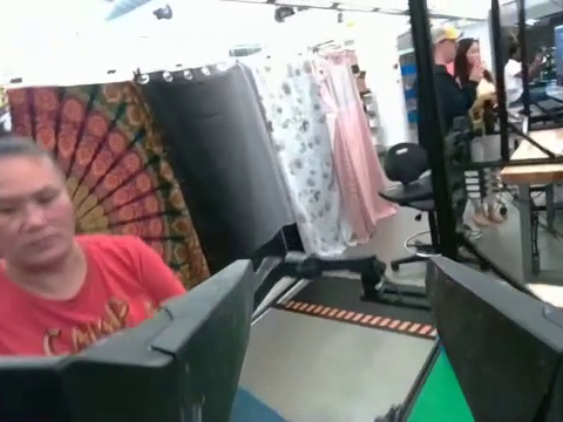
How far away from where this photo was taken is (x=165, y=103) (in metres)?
2.333

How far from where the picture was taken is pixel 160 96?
2.305m

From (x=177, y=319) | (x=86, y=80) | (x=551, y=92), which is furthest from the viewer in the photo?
(x=551, y=92)

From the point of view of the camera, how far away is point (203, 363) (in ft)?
0.227

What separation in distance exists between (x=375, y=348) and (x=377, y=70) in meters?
3.104

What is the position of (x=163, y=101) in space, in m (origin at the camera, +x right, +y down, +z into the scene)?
(-0.706, -0.660, 2.325)

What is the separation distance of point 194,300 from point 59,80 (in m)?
2.135

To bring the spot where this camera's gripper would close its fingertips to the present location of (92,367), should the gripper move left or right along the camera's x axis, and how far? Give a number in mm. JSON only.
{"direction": "left", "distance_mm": 37}

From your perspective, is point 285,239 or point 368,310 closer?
point 368,310

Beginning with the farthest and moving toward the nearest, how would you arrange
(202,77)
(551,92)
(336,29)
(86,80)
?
(336,29) → (551,92) → (202,77) → (86,80)

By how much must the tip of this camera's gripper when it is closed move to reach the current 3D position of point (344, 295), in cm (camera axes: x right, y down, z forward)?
(45.9, 62.2, 274.4)

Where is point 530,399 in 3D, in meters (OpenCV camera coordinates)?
(0.043, 0.032, 0.062)

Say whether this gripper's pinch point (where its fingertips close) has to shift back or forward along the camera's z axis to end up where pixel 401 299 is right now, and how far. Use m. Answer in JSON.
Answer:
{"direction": "forward", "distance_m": 0.947}

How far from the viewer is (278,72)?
3.116 m

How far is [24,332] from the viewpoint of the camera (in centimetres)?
70.9

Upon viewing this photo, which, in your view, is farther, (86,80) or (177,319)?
(86,80)

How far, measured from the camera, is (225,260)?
2748mm

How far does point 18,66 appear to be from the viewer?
6.272 feet

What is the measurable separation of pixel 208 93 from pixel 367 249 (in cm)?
198.3

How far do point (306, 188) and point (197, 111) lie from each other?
125.3 cm

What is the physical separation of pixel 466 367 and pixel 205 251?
258.5 centimetres

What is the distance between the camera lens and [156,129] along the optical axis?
229.4cm

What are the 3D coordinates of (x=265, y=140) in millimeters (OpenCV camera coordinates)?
(-120, -556, 2998)

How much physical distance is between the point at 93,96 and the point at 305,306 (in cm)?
193.5

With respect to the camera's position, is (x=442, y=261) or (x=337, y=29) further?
(x=337, y=29)

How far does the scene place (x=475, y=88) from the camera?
2.523m

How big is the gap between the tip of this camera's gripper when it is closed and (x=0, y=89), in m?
1.950
